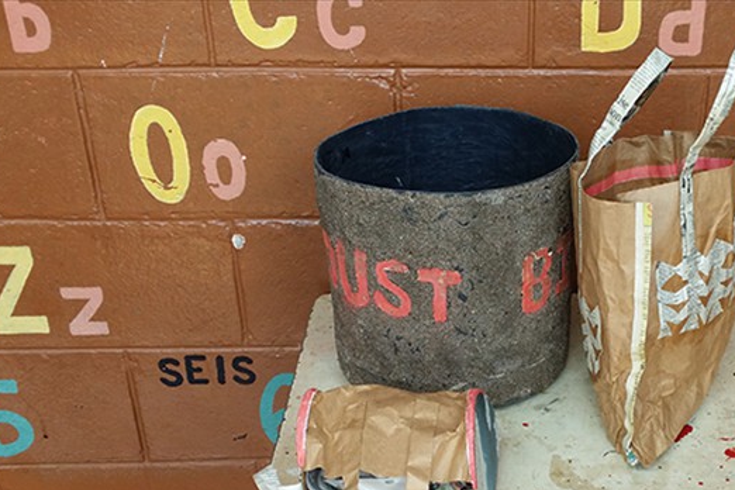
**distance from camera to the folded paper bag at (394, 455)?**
Approximately 1.53m.

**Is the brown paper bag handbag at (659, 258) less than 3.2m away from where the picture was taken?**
Yes.

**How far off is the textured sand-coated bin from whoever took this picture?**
Approximately 1.59m.

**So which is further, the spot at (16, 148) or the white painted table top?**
The spot at (16, 148).

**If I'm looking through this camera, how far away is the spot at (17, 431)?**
Approximately 2.22m.

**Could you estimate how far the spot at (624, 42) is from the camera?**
Approximately 1.93m.

